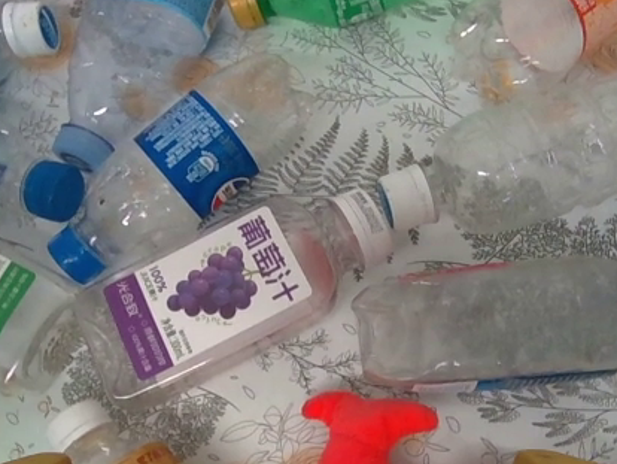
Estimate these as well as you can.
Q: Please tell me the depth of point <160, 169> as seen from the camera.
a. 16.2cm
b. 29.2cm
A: b.
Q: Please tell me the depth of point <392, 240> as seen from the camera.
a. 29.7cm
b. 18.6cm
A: a.
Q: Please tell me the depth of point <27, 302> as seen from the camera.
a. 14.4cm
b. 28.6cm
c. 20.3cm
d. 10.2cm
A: b.
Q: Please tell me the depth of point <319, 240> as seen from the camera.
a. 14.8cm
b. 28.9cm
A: b.
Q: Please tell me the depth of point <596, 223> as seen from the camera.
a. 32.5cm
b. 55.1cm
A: a.
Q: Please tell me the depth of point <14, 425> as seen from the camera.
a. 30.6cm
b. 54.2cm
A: a.
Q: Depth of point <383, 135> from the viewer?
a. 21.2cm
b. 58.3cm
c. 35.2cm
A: c.
